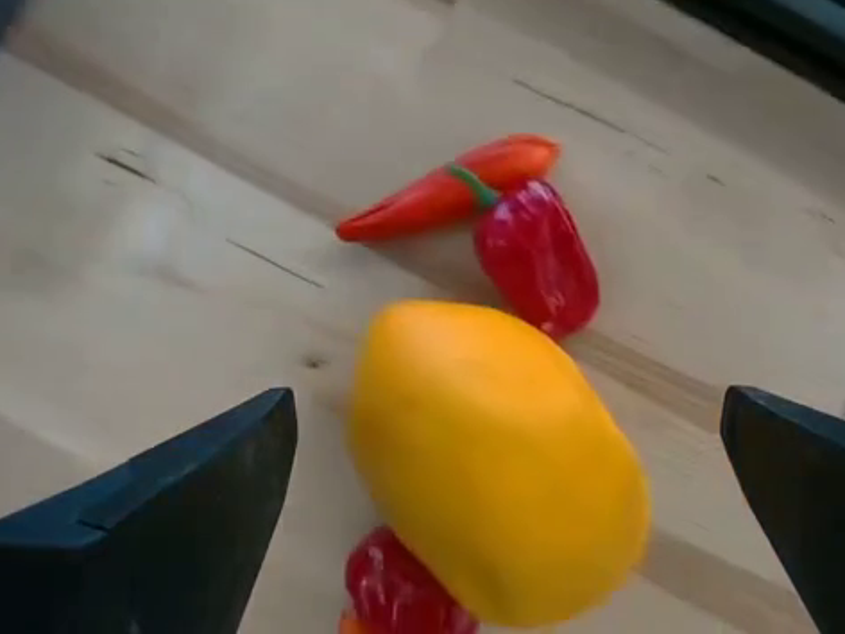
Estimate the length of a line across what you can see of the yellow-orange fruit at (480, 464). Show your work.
Real size ≈ 5.0 cm
Edge pixels: (392, 528), (590, 387)
Size in pixels = √((590 - 392)² + (528 - 387)²) = 243 px
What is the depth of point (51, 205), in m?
0.153
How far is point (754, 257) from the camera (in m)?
0.154
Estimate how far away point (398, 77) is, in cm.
15.3
